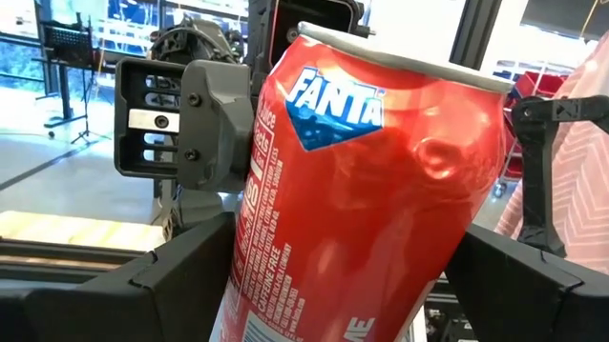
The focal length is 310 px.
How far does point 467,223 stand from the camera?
76 millimetres

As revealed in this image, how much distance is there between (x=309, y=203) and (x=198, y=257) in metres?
0.032

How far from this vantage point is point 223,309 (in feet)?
0.319

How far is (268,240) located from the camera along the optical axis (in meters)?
0.078

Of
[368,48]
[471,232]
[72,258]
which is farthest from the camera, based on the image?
[72,258]

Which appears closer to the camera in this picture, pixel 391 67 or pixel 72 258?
pixel 391 67

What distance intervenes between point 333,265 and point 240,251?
2.8 centimetres

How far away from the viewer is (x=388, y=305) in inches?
3.11

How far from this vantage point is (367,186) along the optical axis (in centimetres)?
6.7

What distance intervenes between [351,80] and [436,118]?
0.020 m

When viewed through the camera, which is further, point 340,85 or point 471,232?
point 471,232

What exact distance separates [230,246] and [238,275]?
0.013m

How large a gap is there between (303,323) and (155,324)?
0.036m

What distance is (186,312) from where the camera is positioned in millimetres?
73

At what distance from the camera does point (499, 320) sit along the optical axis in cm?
7.6

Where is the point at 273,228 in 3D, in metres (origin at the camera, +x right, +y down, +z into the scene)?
(-0.008, 0.014, 0.077)

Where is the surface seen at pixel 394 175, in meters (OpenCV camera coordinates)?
(0.019, 0.001, 0.066)

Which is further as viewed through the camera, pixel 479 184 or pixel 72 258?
pixel 72 258

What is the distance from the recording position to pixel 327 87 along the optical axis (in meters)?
0.067

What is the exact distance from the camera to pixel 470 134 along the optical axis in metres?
0.066

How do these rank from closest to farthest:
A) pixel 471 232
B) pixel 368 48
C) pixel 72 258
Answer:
pixel 368 48 < pixel 471 232 < pixel 72 258

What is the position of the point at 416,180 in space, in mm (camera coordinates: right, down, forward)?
(24, 2, 66)

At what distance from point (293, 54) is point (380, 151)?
0.102 feet
